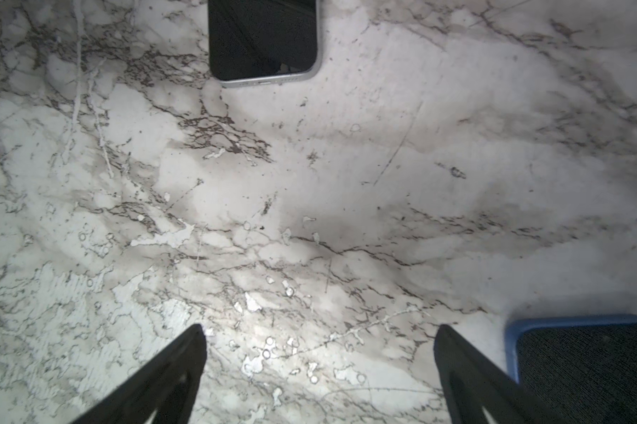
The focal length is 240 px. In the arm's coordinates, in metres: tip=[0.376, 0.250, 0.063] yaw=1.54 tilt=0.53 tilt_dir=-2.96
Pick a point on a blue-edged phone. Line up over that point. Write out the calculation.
Blue-edged phone: pixel (593, 366)
Spot straight below the gripper: (329, 296)
Gap right in the picture ≈ 0.136 m
Gap up in the picture ≈ -0.027 m
Picture right, in the arm's axes = (cos(yaw), sin(yaw)) = (cos(1.54), sin(1.54)) = (0.031, 1.000)
Picture up, in the arm's axes = (-sin(yaw), cos(yaw)) = (-1.000, 0.031)
Move = gap right · picture right + gap up · picture up = 0.136 · (0.031, 1.000) + (-0.027) · (-1.000, 0.031) = (0.031, 0.135) m
Goal = tip + move = (0.376, 0.250) + (0.031, 0.135) = (0.407, 0.385) m
Length of the move = √(0.031² + 0.135²) = 0.139 m
Lined up before the move (within 0.02 m)? 0.139 ≥ 0.02, so no
